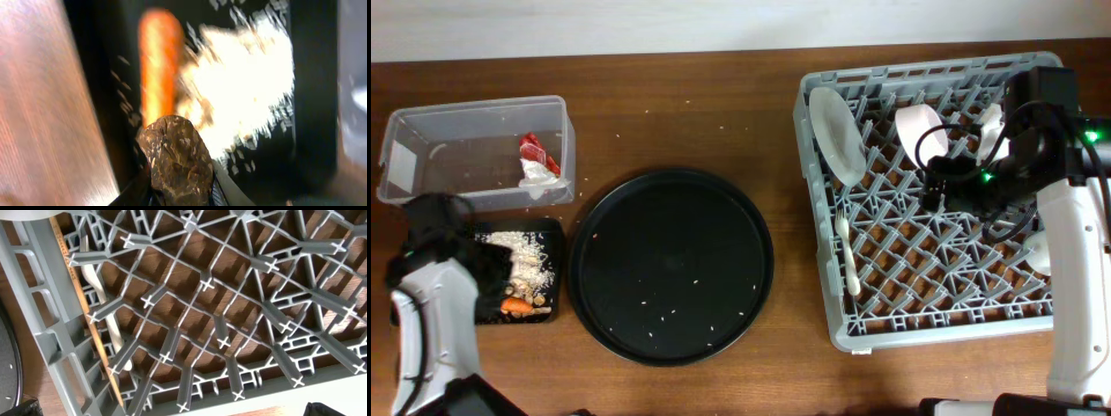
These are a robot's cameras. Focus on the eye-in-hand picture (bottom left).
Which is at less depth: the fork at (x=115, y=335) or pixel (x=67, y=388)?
It's pixel (x=67, y=388).
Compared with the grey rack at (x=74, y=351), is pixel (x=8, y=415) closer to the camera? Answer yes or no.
Yes.
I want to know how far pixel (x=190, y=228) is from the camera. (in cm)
29.1 centimeters from the camera.
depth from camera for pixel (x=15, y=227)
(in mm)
Depth: 260 millimeters.
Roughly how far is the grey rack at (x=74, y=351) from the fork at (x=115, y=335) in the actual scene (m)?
The distance is about 0.048 meters.
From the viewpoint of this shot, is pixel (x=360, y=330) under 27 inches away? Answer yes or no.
Yes.
